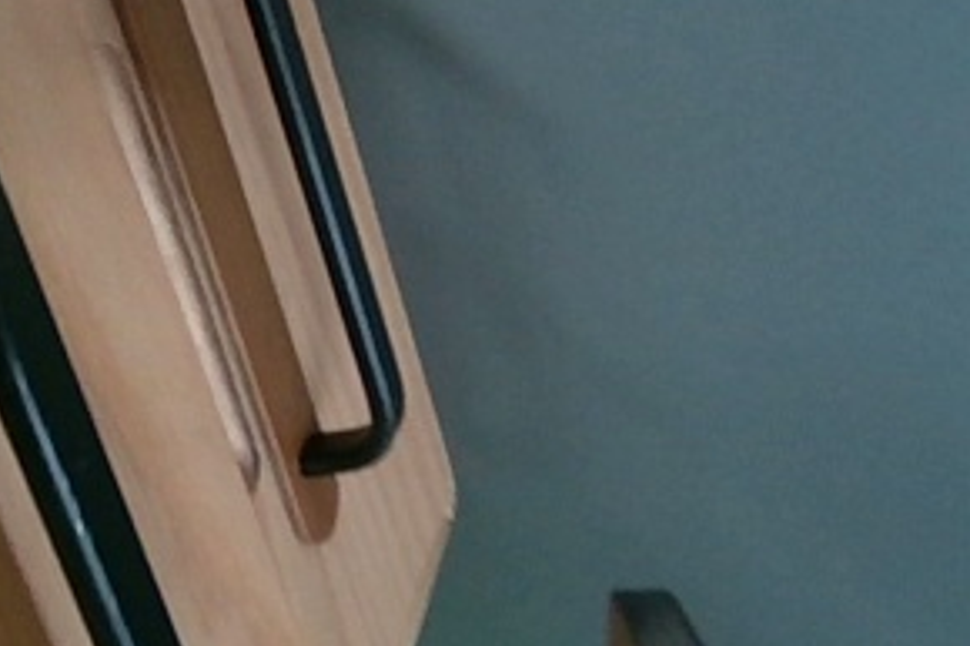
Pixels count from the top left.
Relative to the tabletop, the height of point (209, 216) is 137 millimetres.
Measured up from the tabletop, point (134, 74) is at 146 millimetres.
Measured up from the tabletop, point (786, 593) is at 0 millimetres.
